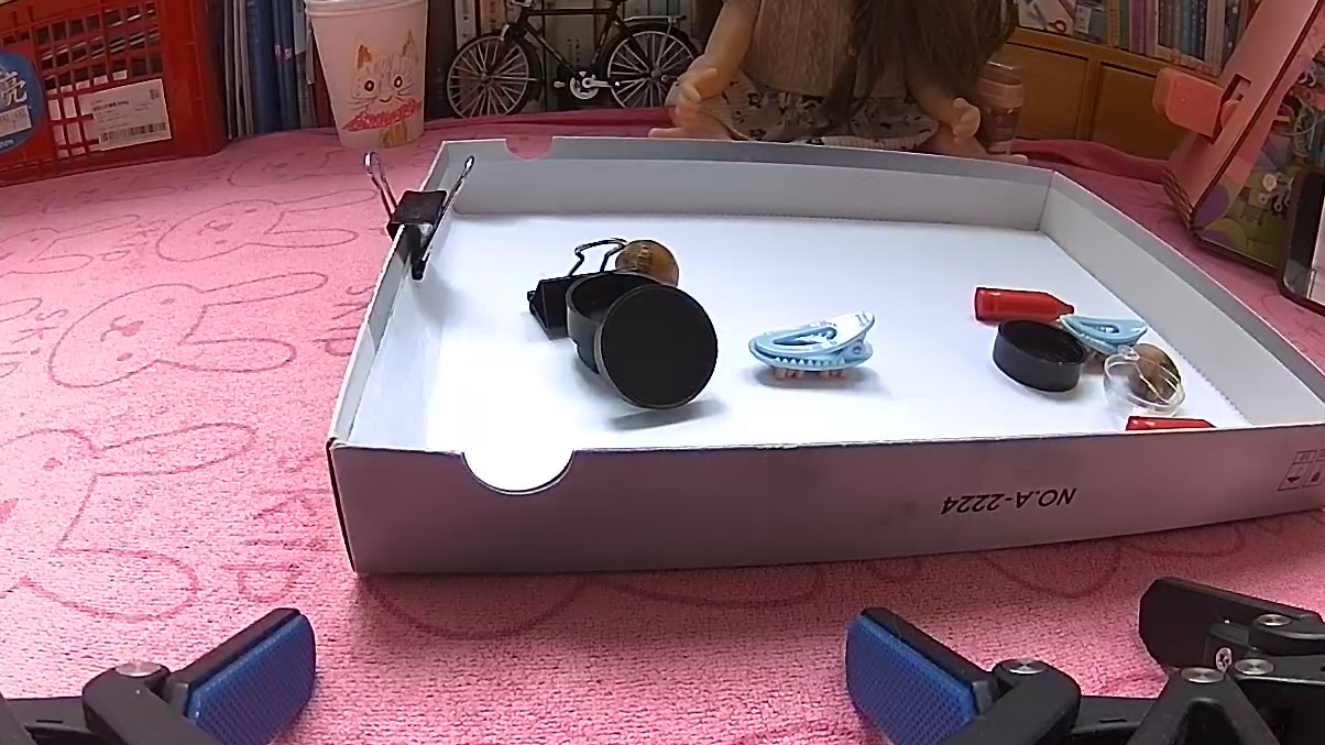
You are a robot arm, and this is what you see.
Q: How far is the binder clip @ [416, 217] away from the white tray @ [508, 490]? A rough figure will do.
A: 5in.
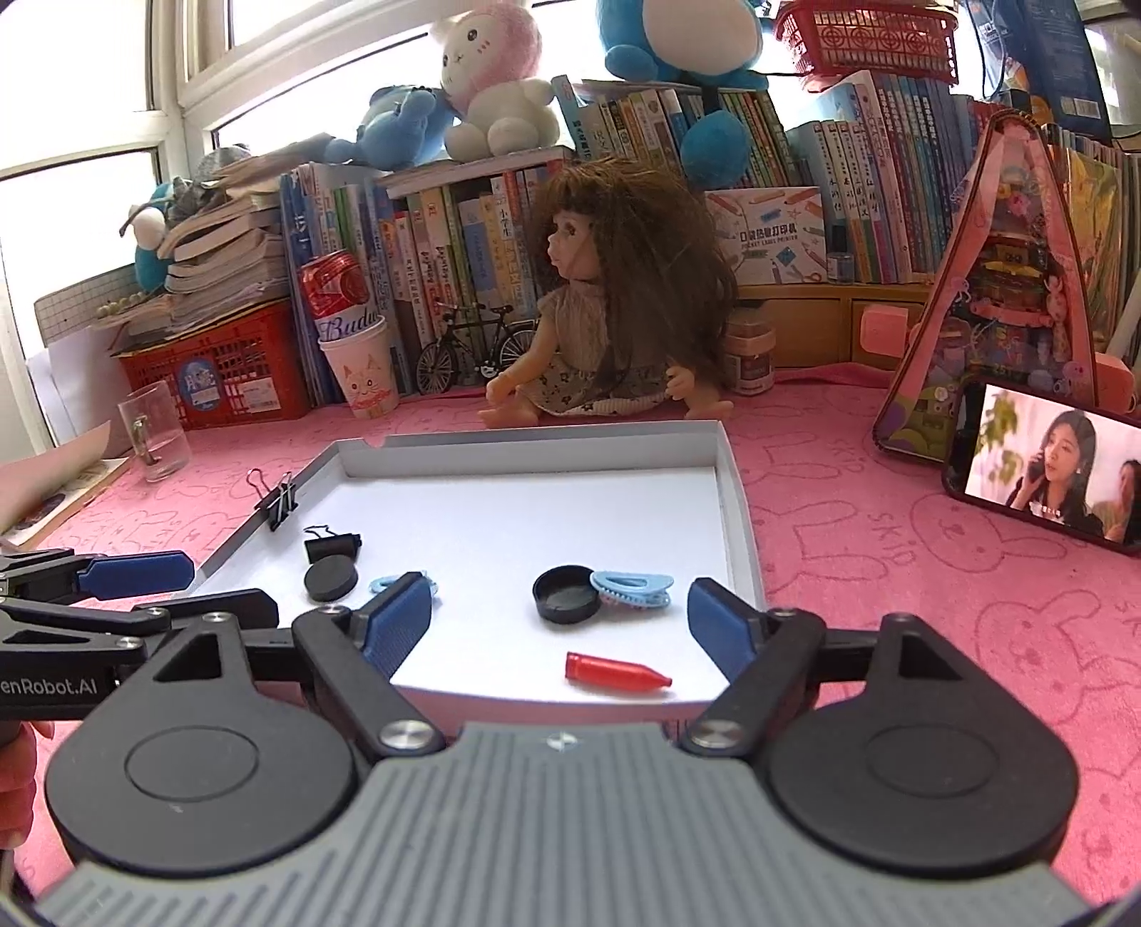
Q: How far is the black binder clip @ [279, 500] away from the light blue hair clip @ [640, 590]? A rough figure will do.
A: 10in.
